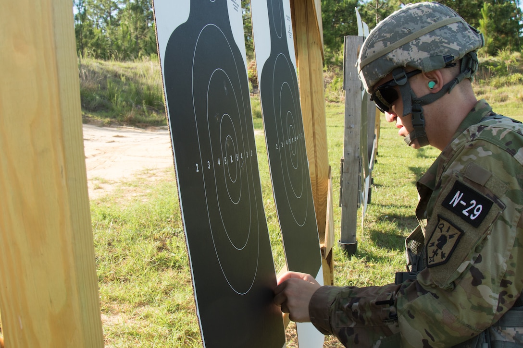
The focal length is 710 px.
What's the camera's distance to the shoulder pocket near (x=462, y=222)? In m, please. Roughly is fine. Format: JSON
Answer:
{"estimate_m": 1.2}
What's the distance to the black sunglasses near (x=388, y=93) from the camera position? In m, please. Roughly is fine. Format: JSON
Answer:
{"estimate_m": 1.3}
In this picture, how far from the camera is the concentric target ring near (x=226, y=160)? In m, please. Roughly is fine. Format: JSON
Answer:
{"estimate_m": 1.2}
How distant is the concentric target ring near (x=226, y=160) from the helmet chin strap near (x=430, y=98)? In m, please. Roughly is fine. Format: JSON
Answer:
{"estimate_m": 0.4}
